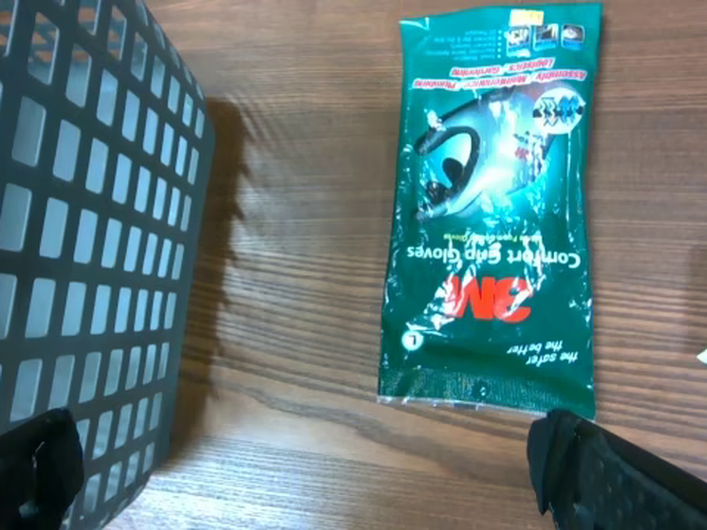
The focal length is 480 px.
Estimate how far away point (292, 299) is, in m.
0.384
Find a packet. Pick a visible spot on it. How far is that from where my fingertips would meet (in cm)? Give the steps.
Where the fingertips would meet: at (306, 435), depth ~ 9.5 cm
Packet: at (489, 289), depth ~ 33.2 cm
Forward = object depth - fingertip depth = 33.2 - 9.5 = 23.7 cm
Right of the fingertips ~ 12.5 cm
Down from the fingertips ~ -1.8 cm
Total distance = sqrt(forward**2 + right**2 + down**2) = sqrt(23.7**2 + 12.5**2 + (-1.8)**2) = 26.9 cm
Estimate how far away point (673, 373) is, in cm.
31.1
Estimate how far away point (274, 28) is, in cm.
41.9
